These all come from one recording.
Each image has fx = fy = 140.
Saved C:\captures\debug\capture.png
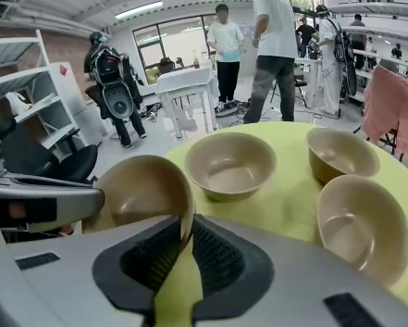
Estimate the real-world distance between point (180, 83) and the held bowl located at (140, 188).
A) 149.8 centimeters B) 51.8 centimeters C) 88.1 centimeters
A
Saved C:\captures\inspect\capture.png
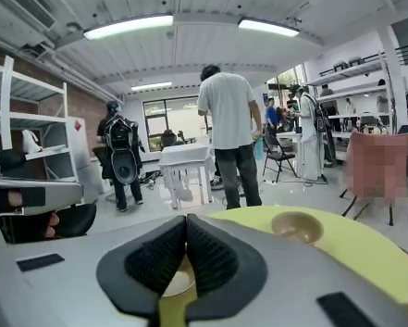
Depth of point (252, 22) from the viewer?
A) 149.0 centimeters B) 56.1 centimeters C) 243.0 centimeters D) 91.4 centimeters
A
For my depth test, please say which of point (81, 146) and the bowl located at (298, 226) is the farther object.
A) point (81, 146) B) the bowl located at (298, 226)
A
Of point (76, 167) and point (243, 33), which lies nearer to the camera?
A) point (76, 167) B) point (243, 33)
A
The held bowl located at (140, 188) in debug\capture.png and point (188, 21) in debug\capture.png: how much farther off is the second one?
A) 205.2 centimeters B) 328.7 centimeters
B
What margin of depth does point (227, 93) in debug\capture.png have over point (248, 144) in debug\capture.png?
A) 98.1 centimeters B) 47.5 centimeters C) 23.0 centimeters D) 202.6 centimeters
D
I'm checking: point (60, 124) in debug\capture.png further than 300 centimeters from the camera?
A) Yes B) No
B
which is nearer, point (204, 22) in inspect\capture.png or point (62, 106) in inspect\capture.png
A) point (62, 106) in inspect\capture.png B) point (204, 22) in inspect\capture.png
A
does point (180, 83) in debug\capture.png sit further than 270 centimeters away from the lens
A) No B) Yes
A
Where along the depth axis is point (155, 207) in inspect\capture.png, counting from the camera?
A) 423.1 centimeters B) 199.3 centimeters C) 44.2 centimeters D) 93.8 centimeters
B
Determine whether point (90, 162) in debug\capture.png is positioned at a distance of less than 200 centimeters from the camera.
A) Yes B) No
A
